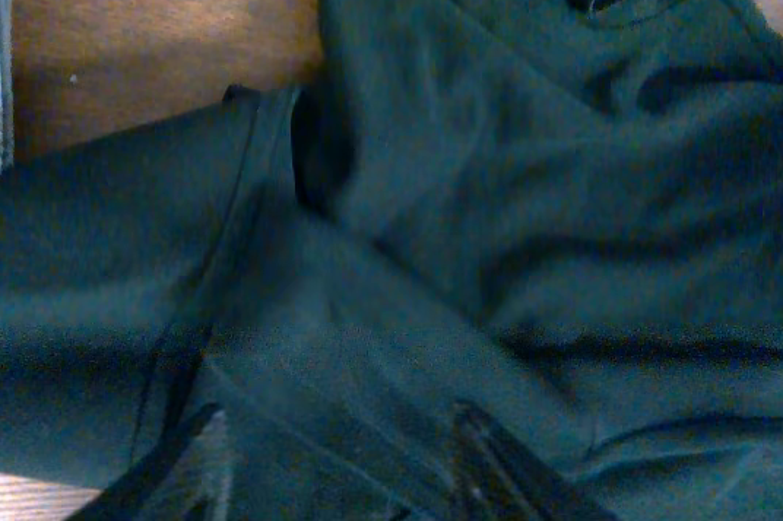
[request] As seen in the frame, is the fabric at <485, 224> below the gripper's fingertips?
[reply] no
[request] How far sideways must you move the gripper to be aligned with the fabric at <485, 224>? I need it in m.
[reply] 0.061 meters right
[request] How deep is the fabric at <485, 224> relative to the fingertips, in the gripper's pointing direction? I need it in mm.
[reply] 117 millimeters
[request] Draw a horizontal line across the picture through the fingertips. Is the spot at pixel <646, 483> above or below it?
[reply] below
